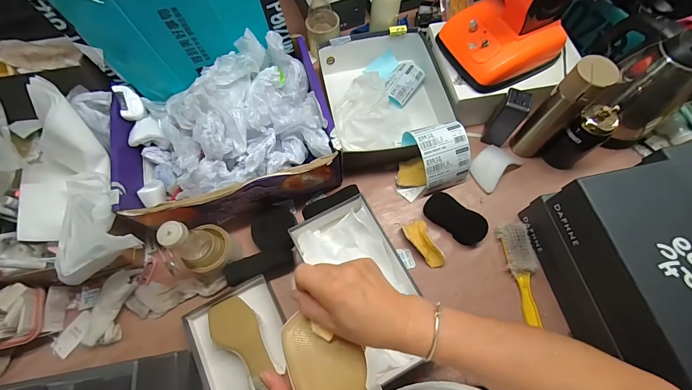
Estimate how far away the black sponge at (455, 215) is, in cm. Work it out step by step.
Endpoints: (428, 198), (483, 238)
Physical span ~ 14.0 cm
Span in pixels = sqrt((483 - 428)**2 + (238 - 198)**2) = 68 px
Focal length ~ 310 px
Depth = focal length * physical span / span in pixels = 310 * 14.0 / 68 = 63.8 cm
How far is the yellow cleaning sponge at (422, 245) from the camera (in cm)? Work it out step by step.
Endpoints: (411, 222), (437, 268)
Physical span ~ 10.6 cm
Span in pixels = sqrt((437 - 411)**2 + (268 - 222)**2) = 53 px
Depth = focal length * physical span / span in pixels = 310 * 10.6 / 53 = 62.0 cm
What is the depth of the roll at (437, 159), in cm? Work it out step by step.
Endpoints: (430, 126), (449, 187)
Physical span ~ 13.5 cm
Span in pixels = sqrt((449 - 430)**2 + (187 - 126)**2) = 64 px
Depth = focal length * physical span / span in pixels = 310 * 13.5 / 64 = 65.4 cm
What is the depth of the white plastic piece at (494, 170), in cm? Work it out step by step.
Endpoints: (477, 183), (510, 153)
Physical span ~ 9.9 cm
Span in pixels = sqrt((510 - 477)**2 + (183 - 153)**2) = 45 px
Depth = focal length * physical span / span in pixels = 310 * 9.9 / 45 = 68.2 cm
